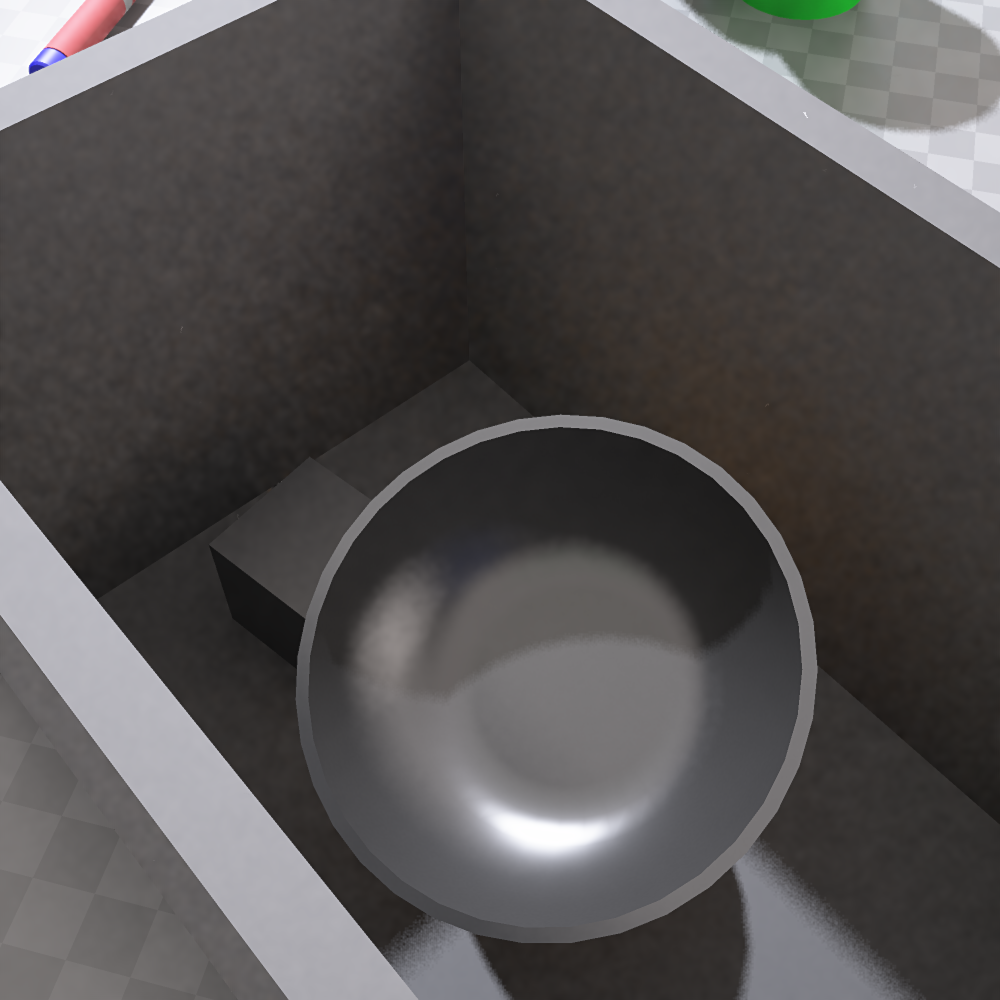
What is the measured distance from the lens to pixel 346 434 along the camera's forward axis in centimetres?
44.5

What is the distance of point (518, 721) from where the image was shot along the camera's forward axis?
305 millimetres

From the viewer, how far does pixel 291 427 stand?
0.421 metres

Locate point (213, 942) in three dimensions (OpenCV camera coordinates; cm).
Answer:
(-5.8, 8.9, 26.5)

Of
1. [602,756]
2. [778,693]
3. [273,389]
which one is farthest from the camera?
[273,389]

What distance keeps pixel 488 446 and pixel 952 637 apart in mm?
132

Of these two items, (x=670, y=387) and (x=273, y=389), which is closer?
(x=670, y=387)

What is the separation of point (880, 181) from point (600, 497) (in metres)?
0.092

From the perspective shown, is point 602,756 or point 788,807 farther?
point 788,807

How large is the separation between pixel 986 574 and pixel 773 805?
0.302 feet

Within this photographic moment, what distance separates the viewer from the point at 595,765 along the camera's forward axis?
11.68 inches

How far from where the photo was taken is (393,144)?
37.0 cm

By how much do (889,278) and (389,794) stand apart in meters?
0.157

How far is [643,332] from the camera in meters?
0.370

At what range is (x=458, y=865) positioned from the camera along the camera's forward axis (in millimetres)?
284

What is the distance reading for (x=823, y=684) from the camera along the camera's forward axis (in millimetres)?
392

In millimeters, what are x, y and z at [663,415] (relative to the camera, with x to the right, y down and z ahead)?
(48, -25, 386)
